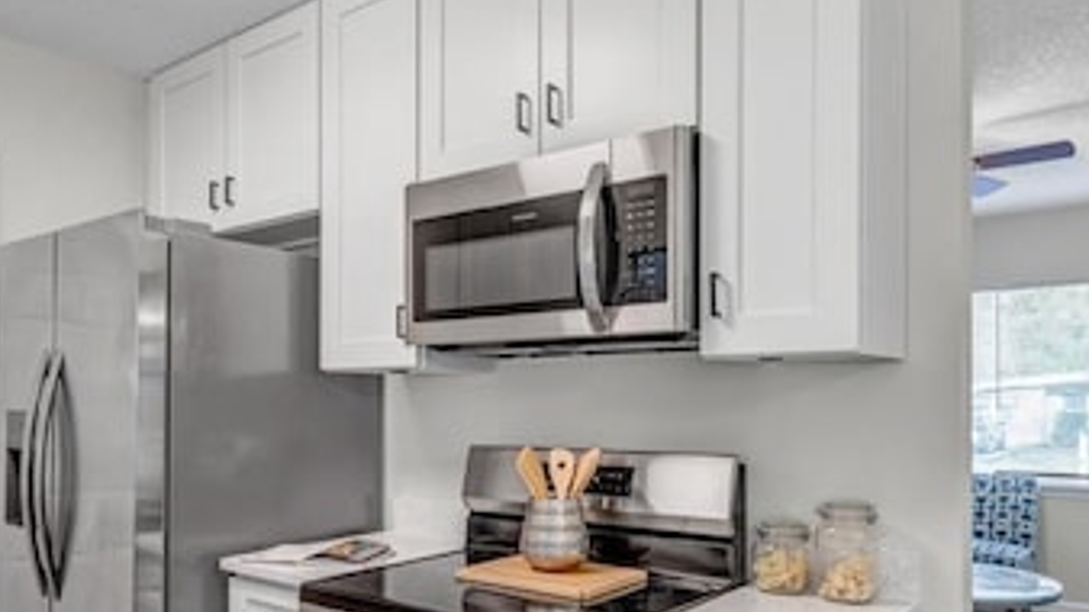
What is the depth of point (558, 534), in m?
1.98
